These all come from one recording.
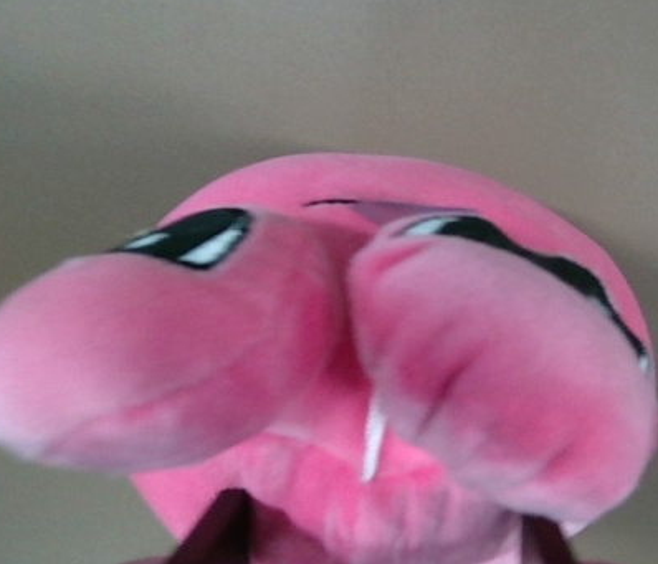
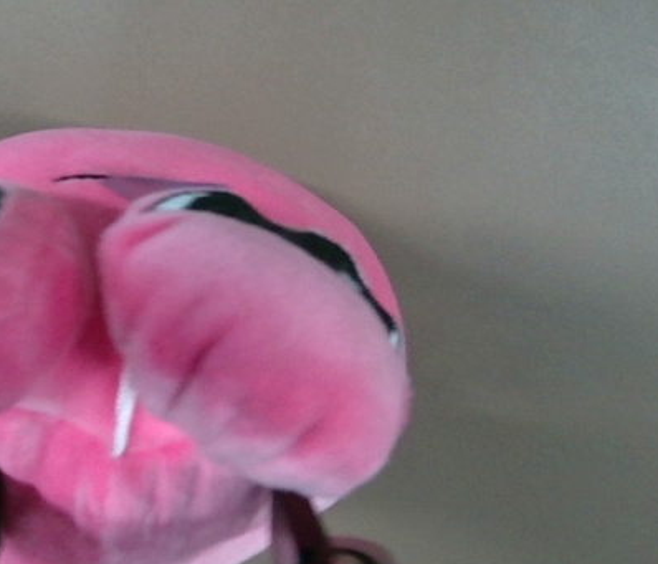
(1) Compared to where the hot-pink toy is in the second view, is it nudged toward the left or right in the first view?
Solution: Right
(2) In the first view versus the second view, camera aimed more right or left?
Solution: Left
